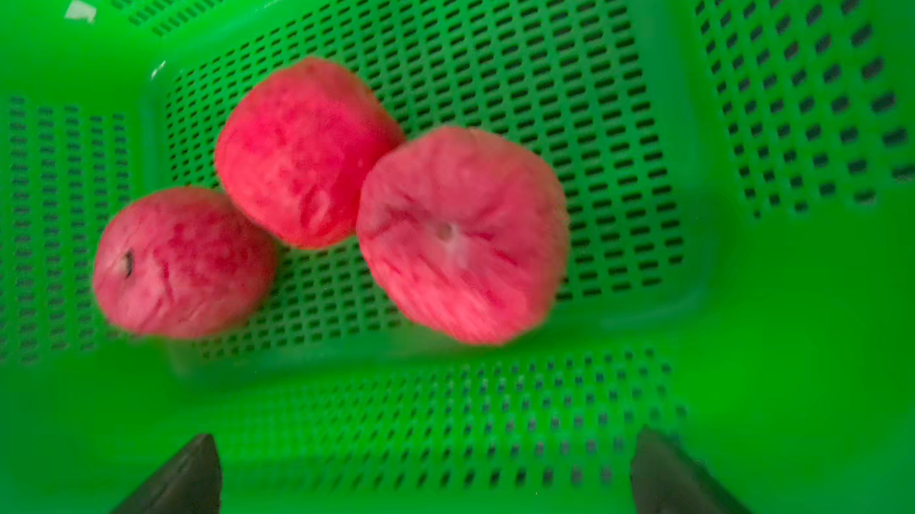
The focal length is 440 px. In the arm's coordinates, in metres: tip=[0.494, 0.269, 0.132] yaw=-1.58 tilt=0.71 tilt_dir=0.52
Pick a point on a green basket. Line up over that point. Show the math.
Green basket: pixel (735, 15)
Going straight down, the gripper lands at: (484, 398)
Error right in the picture ≈ 0.082 m
Error up in the picture ≈ 0.118 m
Picture right, in the arm's axes = (cos(yaw), sin(yaw)) = (cos(-1.58), sin(-1.58)) = (-0.009, -1.000)
Picture up, in the arm's axes = (-sin(yaw), cos(yaw)) = (1.000, -0.009)
Move = error right × picture right + error up × picture up = 0.082 × (-0.009, -1.000) + 0.118 × (1.000, -0.009) = (0.117, -0.083) m
Target = tip + move = (0.494, 0.269) + (0.117, -0.083) = (0.611, 0.186) m
Distance to move = √(0.117² + (-0.083)²) = 0.143 m
Lined up to begin with (within 0.02 m)? 0.143 ≥ 0.02, so no
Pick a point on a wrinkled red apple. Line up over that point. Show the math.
Wrinkled red apple: pixel (183, 259)
Going straight down, the gripper lands at: (484, 398)
Error right in the picture ≈ -0.121 m
Error up in the picture ≈ 0.044 m
Picture right, in the arm's axes = (cos(yaw), sin(yaw)) = (cos(-1.58), sin(-1.58)) = (-0.009, -1.000)
Picture up, in the arm's axes = (-sin(yaw), cos(yaw)) = (1.000, -0.009)
Move = error right × picture right + error up × picture up = -0.121 × (-0.009, -1.000) + 0.044 × (1.000, -0.009) = (0.045, 0.121) m
Target = tip + move = (0.494, 0.269) + (0.045, 0.121) = (0.539, 0.390) m
Distance to move = √(0.045² + 0.121²) = 0.129 m
Lined up to begin with (within 0.02 m)? 0.129 ≥ 0.02, so no
